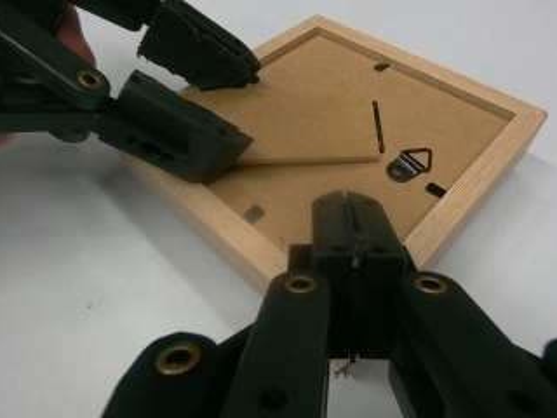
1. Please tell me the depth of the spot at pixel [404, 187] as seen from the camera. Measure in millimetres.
125 millimetres
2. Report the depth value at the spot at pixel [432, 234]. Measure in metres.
0.096 metres
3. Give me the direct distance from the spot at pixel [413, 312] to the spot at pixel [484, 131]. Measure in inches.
4.1 inches
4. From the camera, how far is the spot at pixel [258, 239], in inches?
4.4 inches
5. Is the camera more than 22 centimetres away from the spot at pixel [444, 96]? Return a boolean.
false
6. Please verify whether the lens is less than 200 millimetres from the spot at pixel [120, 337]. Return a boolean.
true
